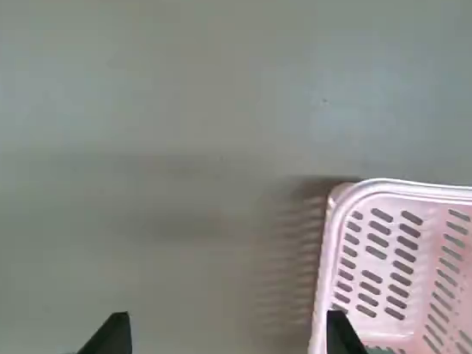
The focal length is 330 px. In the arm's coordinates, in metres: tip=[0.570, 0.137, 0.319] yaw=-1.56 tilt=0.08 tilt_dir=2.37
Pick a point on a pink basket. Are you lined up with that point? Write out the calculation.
Pink basket: at (421, 267)
Going straight down, the gripper lands at: (258, 196)
Offset right in the picture: about 0.231 m
Offset up in the picture: about -0.102 m
Picture right, in the arm's axes = (cos(yaw), sin(yaw)) = (cos(-1.56), sin(-1.56)) = (0.011, -1.000)
Picture up, in the arm's axes = (-sin(yaw), cos(yaw)) = (1.000, 0.011)
Move = offset right * picture right + offset up * picture up = 0.231 * (0.011, -1.000) + (-0.102) * (1.000, 0.011) = (-0.099, -0.232) m
Target = tip + move = (0.570, 0.137) + (-0.099, -0.232) = (0.471, -0.095) m
Distance to move = sqrt((-0.099)^2 + (-0.232)^2) = 0.252 m
Lined up (within 0.02 m)? 0.252 >= 0.02, so no
